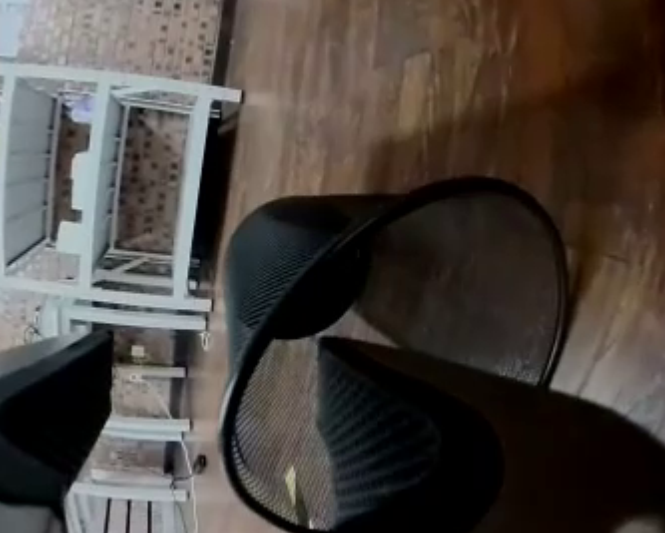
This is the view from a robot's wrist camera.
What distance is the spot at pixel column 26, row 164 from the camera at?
Around 0.844 metres
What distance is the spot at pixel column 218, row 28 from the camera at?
Around 1.254 metres
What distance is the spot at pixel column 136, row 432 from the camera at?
Around 1.435 metres
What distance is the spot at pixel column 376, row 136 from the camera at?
Around 0.400 metres
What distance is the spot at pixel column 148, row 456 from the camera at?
Around 2.082 metres
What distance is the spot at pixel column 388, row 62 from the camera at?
Around 0.363 metres
